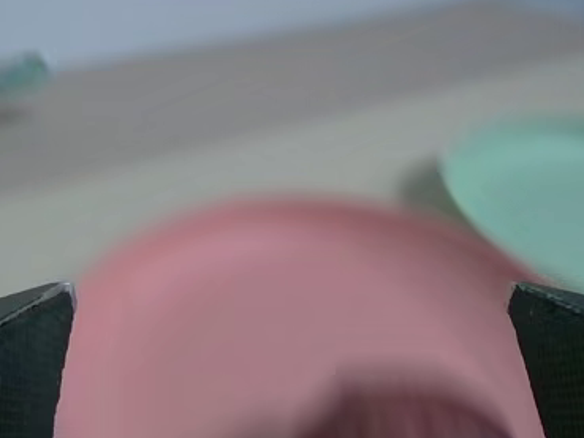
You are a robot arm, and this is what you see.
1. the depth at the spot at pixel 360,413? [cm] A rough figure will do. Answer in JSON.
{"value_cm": 17}
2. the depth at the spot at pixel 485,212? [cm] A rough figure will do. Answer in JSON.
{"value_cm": 34}
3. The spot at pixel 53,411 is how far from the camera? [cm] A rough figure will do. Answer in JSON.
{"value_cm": 9}
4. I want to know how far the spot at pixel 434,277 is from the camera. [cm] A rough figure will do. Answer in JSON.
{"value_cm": 29}
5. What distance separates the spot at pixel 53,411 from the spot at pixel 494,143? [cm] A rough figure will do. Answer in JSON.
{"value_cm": 36}
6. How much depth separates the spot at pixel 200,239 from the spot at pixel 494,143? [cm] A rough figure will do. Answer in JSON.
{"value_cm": 10}
